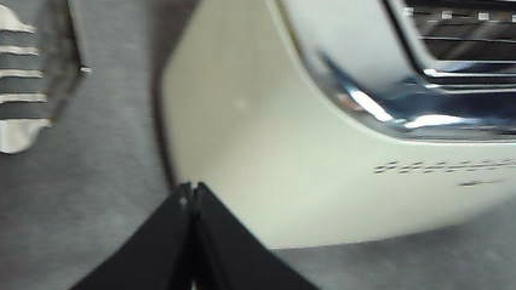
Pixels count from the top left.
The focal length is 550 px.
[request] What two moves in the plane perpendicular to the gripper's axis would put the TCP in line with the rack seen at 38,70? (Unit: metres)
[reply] Left: 0.105 metres and down: 0.048 metres.
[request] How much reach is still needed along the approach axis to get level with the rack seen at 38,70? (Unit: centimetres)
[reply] Approximately 24.1 centimetres.
